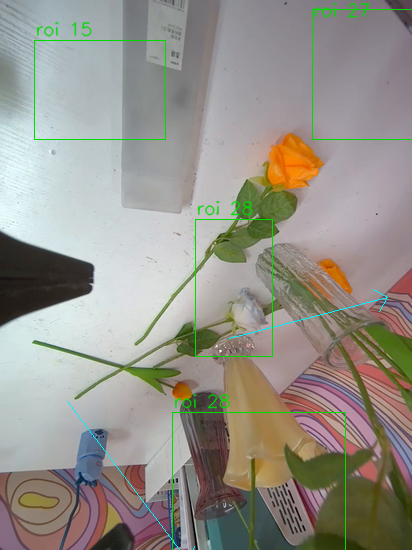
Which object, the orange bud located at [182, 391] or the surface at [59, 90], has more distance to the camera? The orange bud located at [182, 391].
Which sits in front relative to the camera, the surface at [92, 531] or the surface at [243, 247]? The surface at [243, 247].
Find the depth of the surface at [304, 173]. 0.283 metres.
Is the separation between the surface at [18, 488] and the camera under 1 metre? Yes.
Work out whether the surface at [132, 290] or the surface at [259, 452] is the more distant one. The surface at [132, 290].
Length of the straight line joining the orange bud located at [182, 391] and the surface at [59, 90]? 0.550 metres.
